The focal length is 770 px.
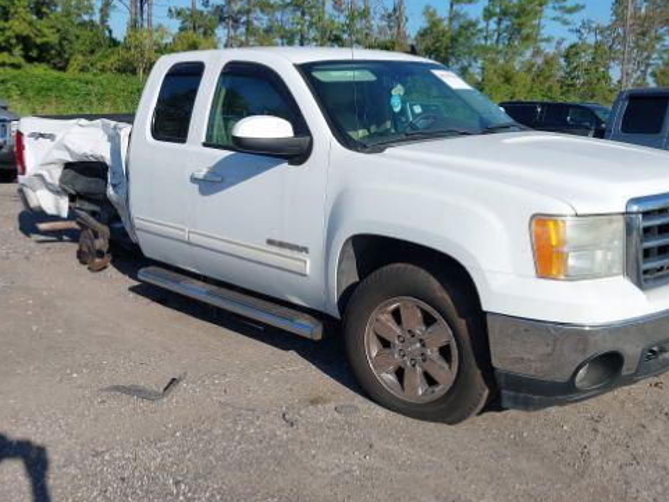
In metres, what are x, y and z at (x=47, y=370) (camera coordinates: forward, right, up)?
(4.84, -1.77, -0.74)

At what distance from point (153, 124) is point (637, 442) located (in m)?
3.80

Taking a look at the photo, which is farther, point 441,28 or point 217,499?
point 441,28

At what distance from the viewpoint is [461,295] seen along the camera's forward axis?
12.2ft

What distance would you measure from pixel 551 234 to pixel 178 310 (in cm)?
352

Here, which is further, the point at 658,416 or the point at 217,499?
the point at 658,416

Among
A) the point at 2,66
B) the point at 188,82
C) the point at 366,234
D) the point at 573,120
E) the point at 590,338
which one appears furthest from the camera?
the point at 2,66

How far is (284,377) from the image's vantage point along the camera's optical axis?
471 centimetres

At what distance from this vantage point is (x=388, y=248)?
417cm

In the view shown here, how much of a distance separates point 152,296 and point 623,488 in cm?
418

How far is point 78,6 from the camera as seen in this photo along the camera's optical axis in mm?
38006

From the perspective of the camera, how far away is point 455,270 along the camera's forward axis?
3.84m

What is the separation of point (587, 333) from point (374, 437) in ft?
4.02

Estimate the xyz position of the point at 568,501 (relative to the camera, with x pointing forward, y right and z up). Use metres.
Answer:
(3.36, 1.02, -1.09)

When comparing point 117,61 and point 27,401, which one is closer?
point 27,401

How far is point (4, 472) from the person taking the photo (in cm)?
361

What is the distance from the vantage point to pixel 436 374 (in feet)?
12.8

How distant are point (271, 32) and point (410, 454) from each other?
42244 millimetres

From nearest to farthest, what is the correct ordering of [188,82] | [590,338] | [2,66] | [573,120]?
[590,338] → [188,82] → [573,120] → [2,66]

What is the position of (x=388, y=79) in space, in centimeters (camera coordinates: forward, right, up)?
(482, 34, 107)

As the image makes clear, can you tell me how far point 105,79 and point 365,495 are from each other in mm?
29515

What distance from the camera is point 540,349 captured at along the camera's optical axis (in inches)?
134

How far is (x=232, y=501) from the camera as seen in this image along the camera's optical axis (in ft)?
11.0
